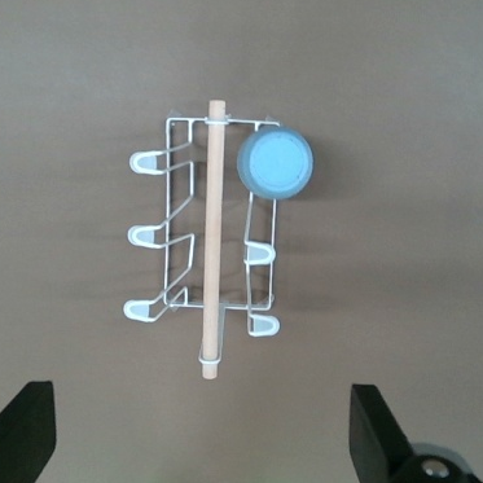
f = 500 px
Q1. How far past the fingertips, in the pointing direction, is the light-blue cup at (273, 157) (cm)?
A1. Around 28.5 centimetres forward.

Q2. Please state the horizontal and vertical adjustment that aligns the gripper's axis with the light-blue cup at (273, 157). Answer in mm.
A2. It's 45 millimetres right and 96 millimetres up in the gripper's frame.

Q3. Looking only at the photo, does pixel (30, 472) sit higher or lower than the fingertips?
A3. Pixel (30, 472) is lower in the photo.

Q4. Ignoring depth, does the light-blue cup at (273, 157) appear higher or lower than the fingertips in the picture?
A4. In the picture, the light-blue cup at (273, 157) appears higher than the fingertips.

